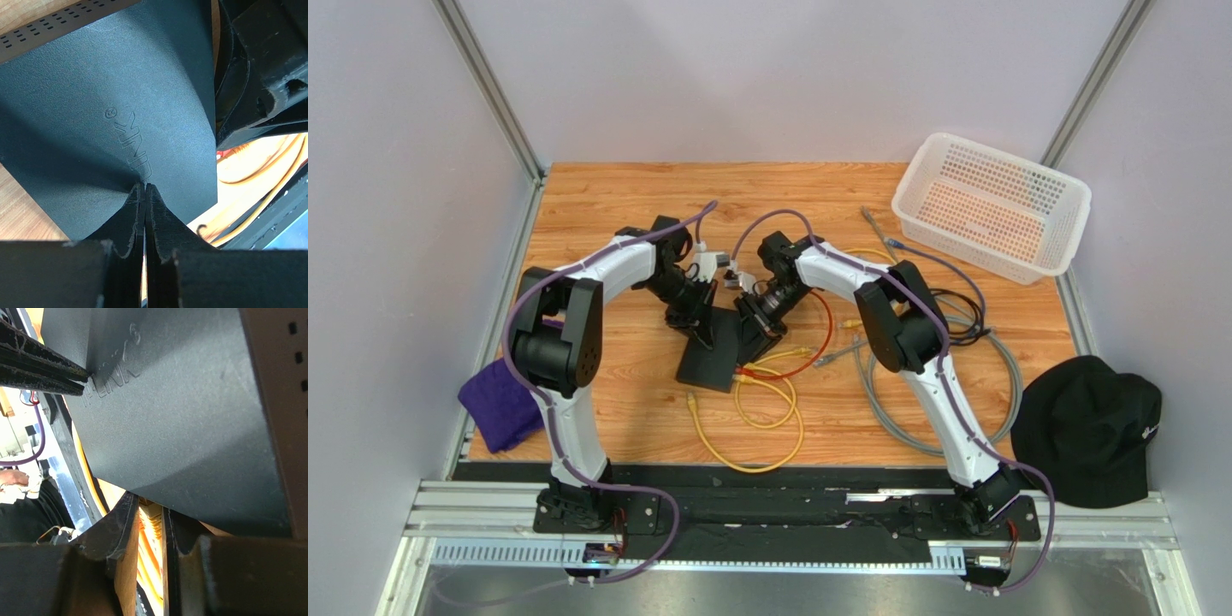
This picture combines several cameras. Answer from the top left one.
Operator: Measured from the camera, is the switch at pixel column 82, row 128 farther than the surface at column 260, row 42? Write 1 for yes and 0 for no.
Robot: 1
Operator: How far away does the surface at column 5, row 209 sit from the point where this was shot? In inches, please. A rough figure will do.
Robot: About 6 inches.
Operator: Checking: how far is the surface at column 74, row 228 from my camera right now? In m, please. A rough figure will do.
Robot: 0.14 meters or so.
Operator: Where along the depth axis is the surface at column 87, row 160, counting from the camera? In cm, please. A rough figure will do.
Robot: Close to 12 centimeters.
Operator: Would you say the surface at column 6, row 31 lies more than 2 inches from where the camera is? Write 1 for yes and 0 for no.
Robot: 1
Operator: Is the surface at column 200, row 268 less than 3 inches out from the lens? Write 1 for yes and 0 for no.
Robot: 1
